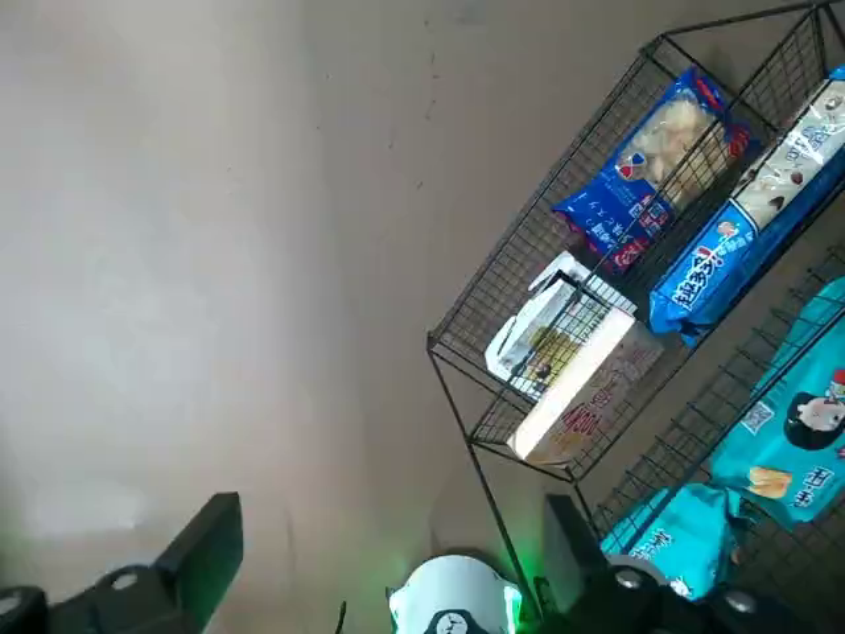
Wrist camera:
Tool tip moves 5 cm along its heading. Still short of the teal packets at x=791, y=437 afterwards?
Yep

Left or right: where is the teal packets at x=791, y=437 relative to the jaws?
Right

